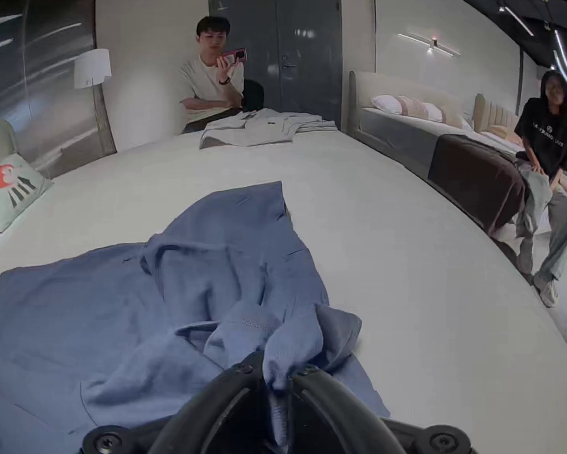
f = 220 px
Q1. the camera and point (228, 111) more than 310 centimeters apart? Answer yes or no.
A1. No

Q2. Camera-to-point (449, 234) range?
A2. Approximately 26.5 centimeters

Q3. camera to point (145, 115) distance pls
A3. Approximately 205.4 centimeters

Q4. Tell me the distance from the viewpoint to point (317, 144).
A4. Approximately 62.2 centimeters

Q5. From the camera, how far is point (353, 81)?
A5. Approximately 221.2 centimeters

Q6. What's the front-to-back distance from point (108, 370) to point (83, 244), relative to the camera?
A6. Approximately 15.5 centimeters

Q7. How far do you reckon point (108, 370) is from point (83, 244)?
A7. Approximately 25.9 centimeters

